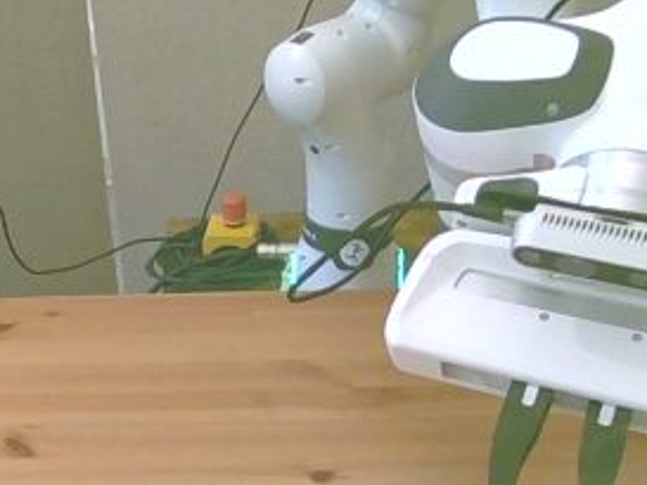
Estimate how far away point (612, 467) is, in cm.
44.2
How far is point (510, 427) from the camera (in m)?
0.464
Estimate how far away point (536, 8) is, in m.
0.507
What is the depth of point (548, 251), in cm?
48.9
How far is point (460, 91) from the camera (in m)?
0.507
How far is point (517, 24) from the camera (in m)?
0.506
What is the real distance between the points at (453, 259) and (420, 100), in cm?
10.1
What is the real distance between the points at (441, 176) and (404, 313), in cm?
11.5
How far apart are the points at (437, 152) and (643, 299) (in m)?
0.150
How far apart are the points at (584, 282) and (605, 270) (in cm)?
1.6
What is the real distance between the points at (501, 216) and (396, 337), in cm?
8.4
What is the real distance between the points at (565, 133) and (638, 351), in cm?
12.7
